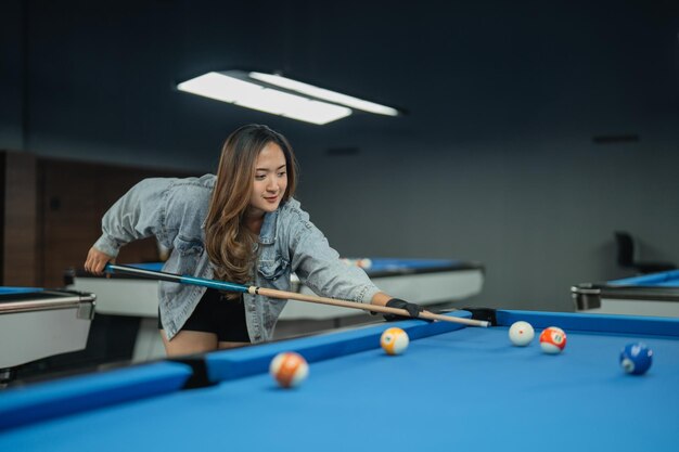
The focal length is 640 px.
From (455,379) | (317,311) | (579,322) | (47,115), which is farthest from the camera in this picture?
(47,115)

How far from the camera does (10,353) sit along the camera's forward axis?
2.32 meters

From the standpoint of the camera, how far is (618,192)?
663cm

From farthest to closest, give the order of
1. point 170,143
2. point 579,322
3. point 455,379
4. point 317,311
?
1. point 170,143
2. point 317,311
3. point 579,322
4. point 455,379

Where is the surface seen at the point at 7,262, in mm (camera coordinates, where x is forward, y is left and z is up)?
(5711, 2949, -327)

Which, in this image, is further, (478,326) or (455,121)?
(455,121)

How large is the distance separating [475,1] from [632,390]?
665 centimetres

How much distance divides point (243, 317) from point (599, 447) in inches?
55.7

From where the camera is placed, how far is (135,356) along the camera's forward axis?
412 centimetres

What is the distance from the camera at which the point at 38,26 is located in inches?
238

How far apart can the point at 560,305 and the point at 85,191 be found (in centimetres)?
510

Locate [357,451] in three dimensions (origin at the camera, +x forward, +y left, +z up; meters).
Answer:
(0.86, -0.02, -0.30)

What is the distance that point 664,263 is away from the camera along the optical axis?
19.9 ft

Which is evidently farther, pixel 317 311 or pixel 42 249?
pixel 42 249

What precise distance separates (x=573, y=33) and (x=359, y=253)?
351cm

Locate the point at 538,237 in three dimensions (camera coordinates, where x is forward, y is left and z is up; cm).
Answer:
(699, -216, -13)

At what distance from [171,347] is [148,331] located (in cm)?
211

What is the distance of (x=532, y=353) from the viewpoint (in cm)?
158

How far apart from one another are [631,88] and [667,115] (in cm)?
44

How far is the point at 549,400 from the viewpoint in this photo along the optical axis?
1.14 metres

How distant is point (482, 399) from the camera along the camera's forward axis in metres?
1.14

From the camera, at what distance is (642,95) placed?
6496 mm

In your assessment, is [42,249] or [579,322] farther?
[42,249]
